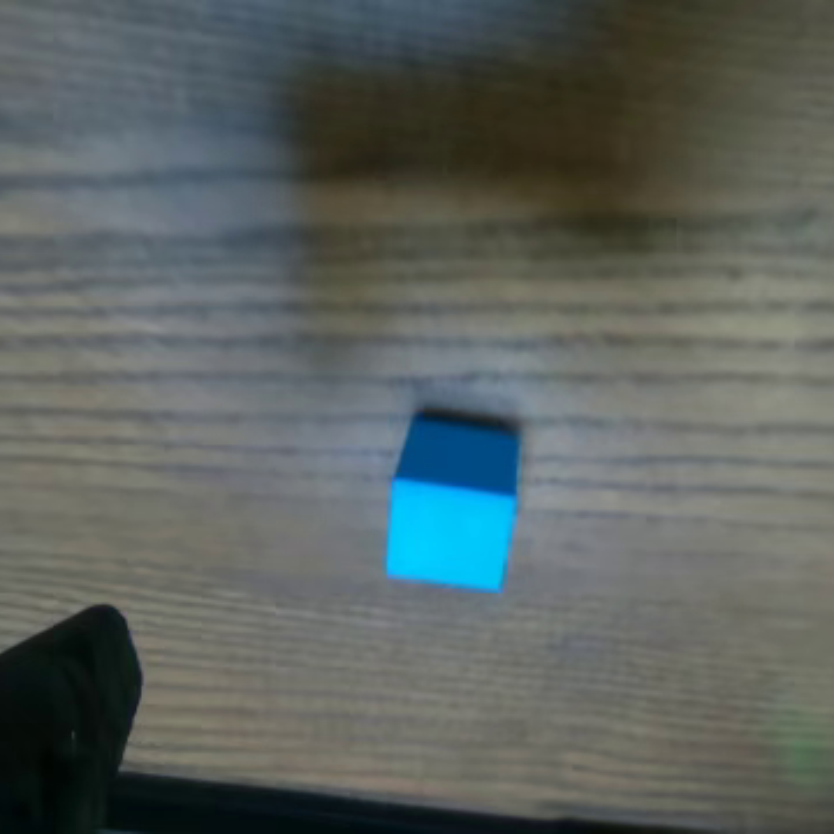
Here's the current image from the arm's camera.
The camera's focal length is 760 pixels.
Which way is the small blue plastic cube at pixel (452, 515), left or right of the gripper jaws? Left!
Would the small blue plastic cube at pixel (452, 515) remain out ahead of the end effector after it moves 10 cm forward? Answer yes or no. No.
